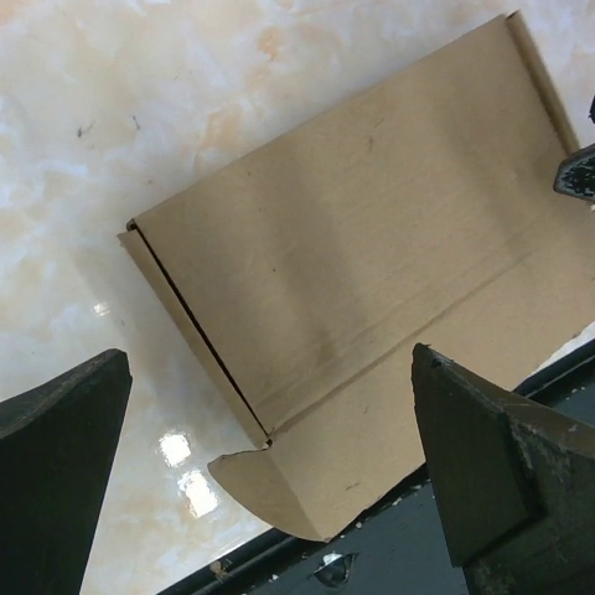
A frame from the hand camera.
required lateral move for the cardboard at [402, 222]:
Right
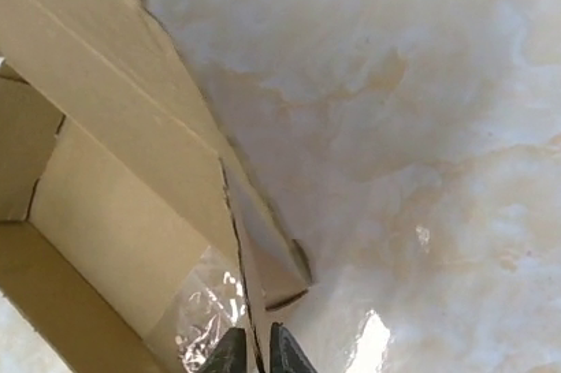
required lateral move for the box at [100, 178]:
Left
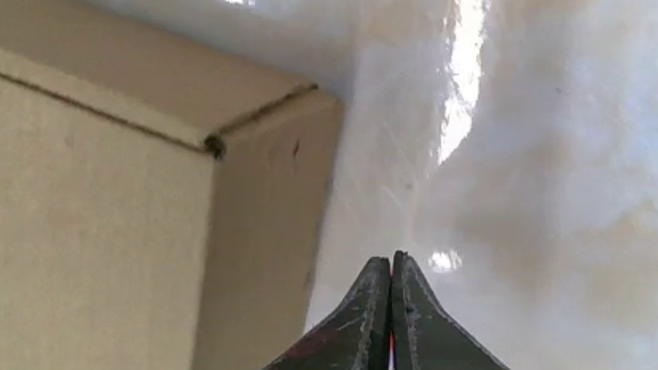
required lateral move for the box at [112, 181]:
Left
